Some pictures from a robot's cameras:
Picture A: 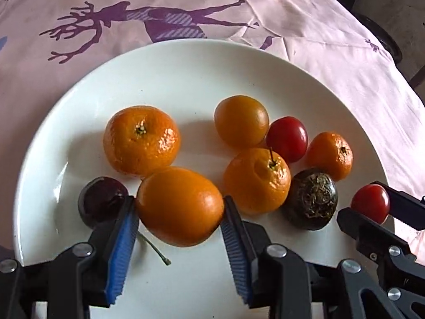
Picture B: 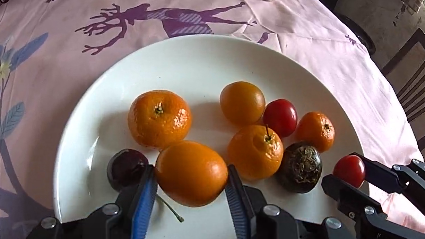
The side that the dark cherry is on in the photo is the left.
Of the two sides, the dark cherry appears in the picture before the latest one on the left.
